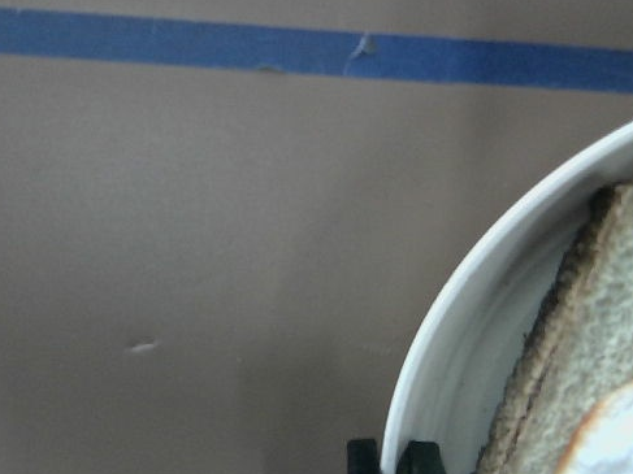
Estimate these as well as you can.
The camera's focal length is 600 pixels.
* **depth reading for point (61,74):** 5.5 in
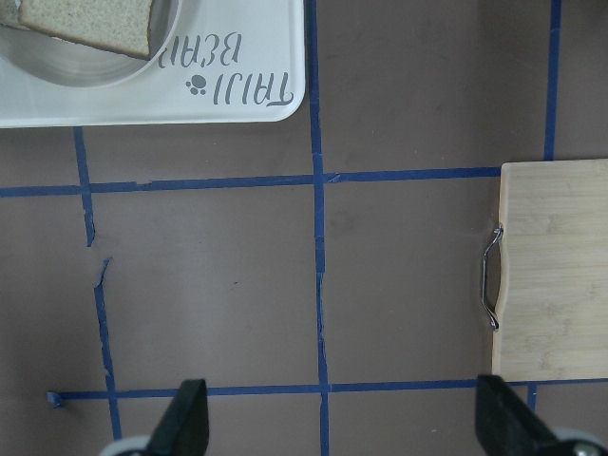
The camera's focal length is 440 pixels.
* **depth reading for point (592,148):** 17.6 in
